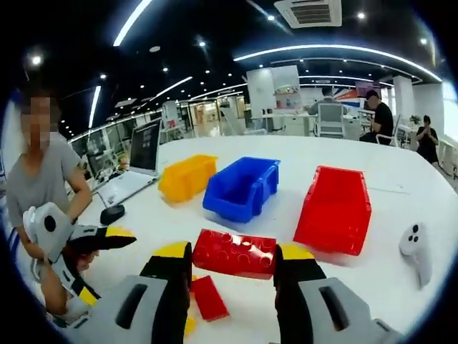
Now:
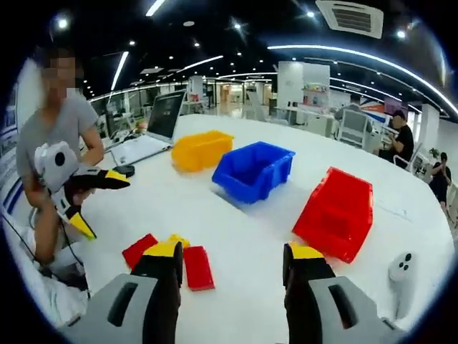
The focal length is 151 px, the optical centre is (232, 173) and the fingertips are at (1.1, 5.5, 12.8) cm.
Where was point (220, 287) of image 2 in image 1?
[234, 313]
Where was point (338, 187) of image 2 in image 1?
[330, 184]
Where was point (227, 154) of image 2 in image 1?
[213, 177]
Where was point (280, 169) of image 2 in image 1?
[269, 180]
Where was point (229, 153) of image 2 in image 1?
[215, 175]
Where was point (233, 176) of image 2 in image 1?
[224, 198]
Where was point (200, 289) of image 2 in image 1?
[214, 319]
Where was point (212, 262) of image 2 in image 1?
[221, 291]
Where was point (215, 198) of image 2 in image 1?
[209, 224]
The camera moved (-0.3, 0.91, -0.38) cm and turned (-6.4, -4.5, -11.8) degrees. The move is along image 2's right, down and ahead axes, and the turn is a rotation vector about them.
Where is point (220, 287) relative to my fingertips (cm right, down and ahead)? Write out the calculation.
Match in image 1: (234, 313)
Lens distortion: too large to triangulate
Depth ≈ 15.3 cm
Right of the camera ≈ -1.6 cm
Down from the camera ≈ 14.7 cm
Offset = (right, down, depth) - fingertips = (-1.6, 14.7, 15.3) - (1.1, 5.5, 12.8) = (-2.7, 9.2, 2.5) cm
Between the fingers? no
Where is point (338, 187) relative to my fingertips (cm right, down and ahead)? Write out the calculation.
Match in image 1: (330, 184)
Lens distortion: too large to triangulate
Depth ≈ 26.3 cm
Right of the camera ≈ 22.4 cm
Down from the camera ≈ 3.0 cm
Offset = (right, down, depth) - fingertips = (22.4, 3.0, 26.3) - (1.1, 5.5, 12.8) = (21.3, -2.5, 13.5) cm
Between the fingers? no
